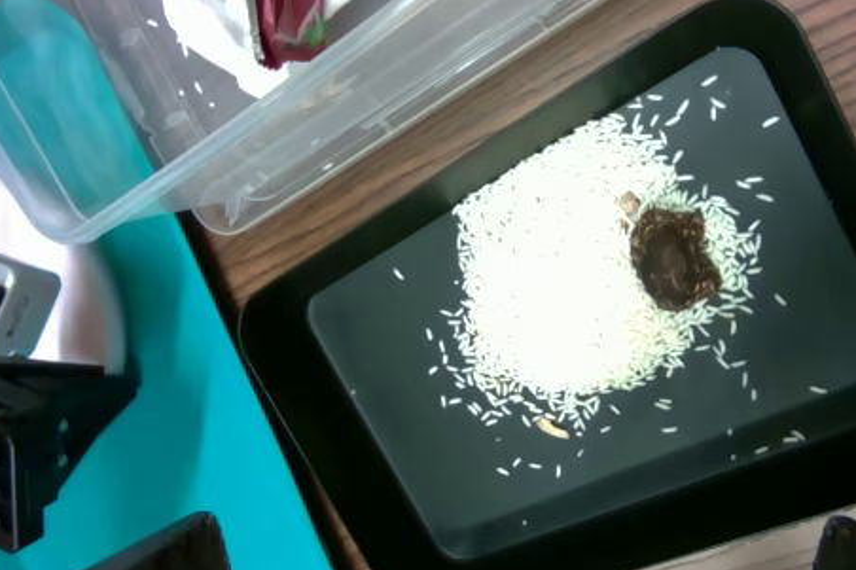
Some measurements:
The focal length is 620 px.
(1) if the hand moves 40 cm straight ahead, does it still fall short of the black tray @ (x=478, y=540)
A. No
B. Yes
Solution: A. No
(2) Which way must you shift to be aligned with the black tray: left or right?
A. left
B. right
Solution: A. left
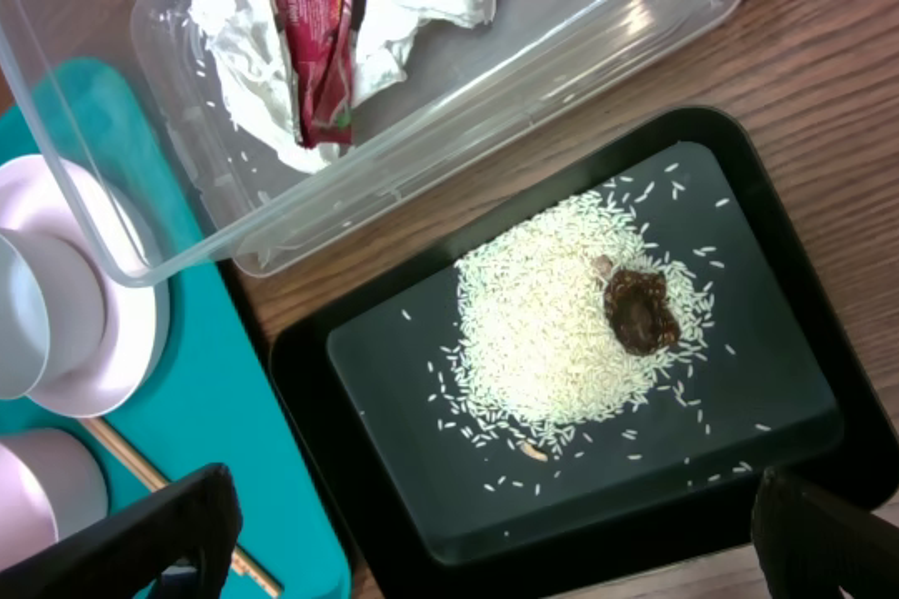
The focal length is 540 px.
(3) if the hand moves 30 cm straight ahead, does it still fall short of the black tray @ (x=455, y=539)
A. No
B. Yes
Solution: A. No
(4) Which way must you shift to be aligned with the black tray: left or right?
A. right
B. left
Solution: B. left
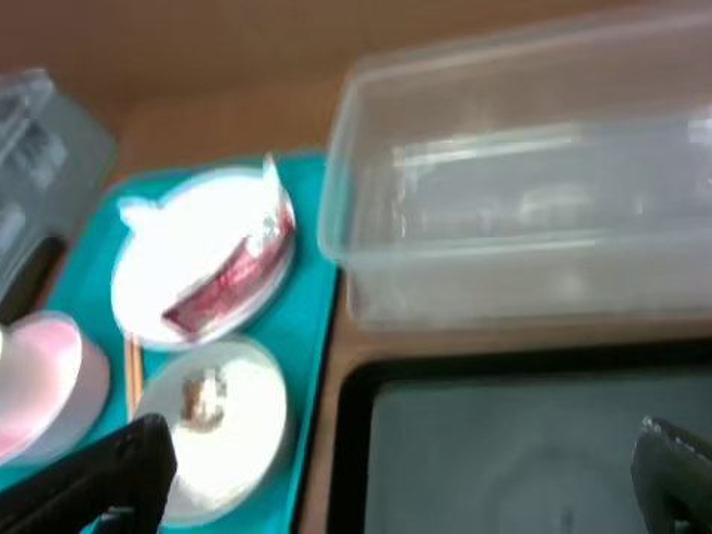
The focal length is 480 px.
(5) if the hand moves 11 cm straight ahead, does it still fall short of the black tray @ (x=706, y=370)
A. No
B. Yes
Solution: B. Yes
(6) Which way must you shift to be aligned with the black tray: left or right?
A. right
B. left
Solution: A. right
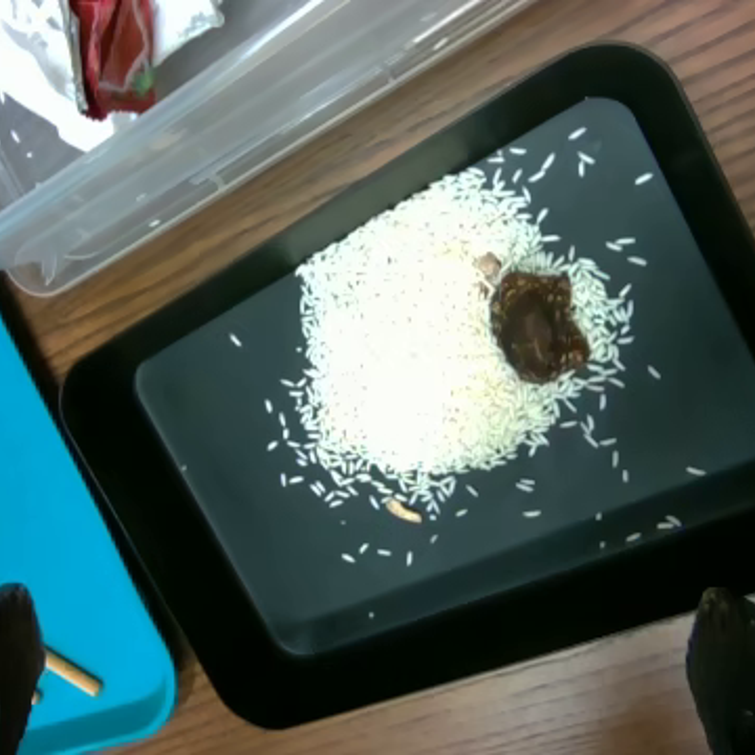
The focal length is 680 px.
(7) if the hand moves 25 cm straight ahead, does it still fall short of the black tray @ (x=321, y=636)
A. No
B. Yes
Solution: A. No
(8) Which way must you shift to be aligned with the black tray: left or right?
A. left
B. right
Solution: A. left
